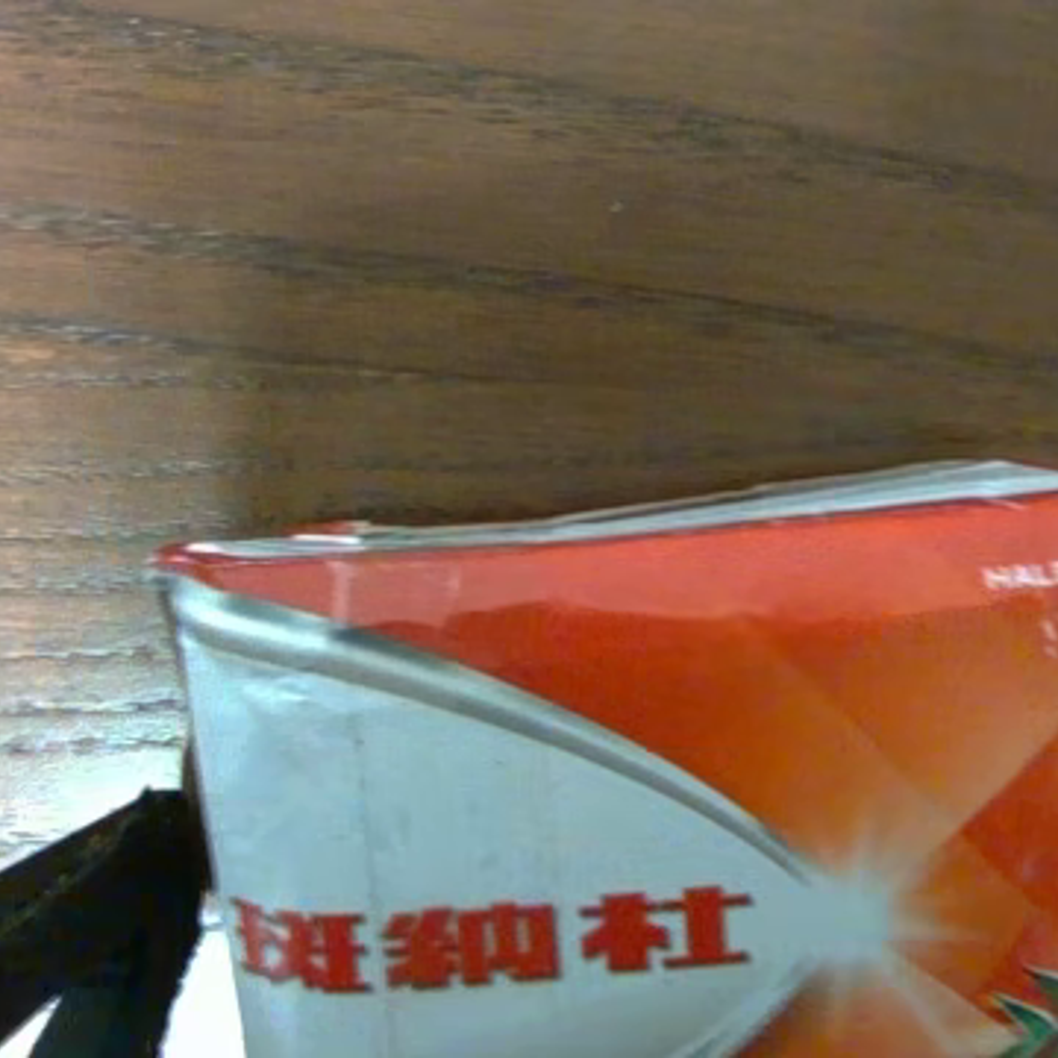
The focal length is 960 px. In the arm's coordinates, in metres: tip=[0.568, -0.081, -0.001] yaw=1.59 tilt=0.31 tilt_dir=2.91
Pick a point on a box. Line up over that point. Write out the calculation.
Box: pixel (668, 768)
Spot straight below the gripper: (635, 875)
Gap right in the picture ≈ 0.000 m
Gap up in the picture ≈ 0.022 m
Picture right, in the arm's axes = (cos(yaw), sin(yaw)) = (cos(1.59), sin(1.59)) = (-0.019, 1.000)
Picture up, in the arm's axes = (-sin(yaw), cos(yaw)) = (-1.000, -0.019)
Move = gap right × picture right + gap up × picture up = 0.000 × (-0.019, 1.000) + 0.022 × (-1.000, -0.019) = (-0.022, 0.000) m
Target = tip + move = (0.568, -0.081) + (-0.022, 0.000) = (0.546, -0.081) m
Length of the move = √((-0.022)² + 0.000²) = 0.022 m
Lined up already (within 0.02 m)? 0.022 ≥ 0.02, so no
